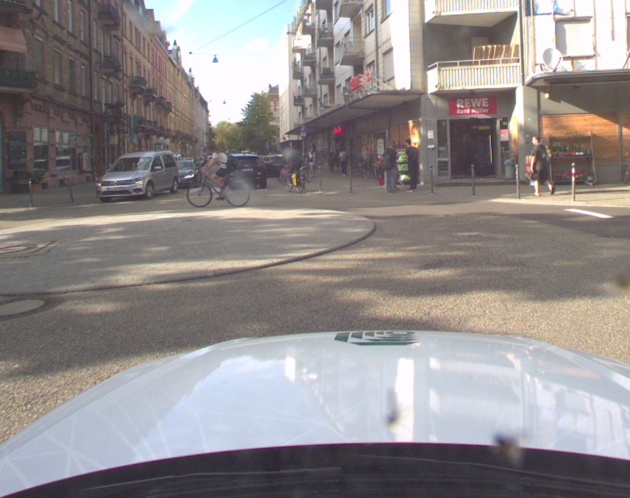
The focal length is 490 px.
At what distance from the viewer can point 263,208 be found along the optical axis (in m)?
13.0

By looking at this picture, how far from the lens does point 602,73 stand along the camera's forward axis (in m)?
13.6

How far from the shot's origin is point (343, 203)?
45.5ft

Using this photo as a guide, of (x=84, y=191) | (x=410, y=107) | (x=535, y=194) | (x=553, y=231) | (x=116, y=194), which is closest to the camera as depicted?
(x=553, y=231)

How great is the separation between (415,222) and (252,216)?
3.50 metres

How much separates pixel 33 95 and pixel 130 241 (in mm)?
19239

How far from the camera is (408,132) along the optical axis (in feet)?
65.3

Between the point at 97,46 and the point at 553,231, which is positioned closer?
the point at 553,231

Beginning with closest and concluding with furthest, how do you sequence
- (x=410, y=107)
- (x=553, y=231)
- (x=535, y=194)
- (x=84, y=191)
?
(x=553, y=231)
(x=535, y=194)
(x=410, y=107)
(x=84, y=191)

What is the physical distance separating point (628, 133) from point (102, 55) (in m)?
34.6

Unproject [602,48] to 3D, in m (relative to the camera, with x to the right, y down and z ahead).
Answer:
(10.02, -6.73, 15.06)

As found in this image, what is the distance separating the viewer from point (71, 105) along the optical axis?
1146 inches

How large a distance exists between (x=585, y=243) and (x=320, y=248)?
3.89 m

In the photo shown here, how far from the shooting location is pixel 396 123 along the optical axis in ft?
70.5

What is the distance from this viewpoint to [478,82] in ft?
54.4

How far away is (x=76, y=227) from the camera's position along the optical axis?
414 inches

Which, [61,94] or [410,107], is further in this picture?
[61,94]

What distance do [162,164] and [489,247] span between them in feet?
51.8

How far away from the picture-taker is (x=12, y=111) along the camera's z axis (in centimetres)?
2251

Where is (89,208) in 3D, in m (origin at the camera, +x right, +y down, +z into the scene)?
(-6.97, -1.39, 16.34)

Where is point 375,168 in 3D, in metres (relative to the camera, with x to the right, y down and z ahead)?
(3.08, -3.97, 24.04)

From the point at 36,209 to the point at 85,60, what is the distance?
18397mm

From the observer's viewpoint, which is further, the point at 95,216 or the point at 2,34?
the point at 2,34
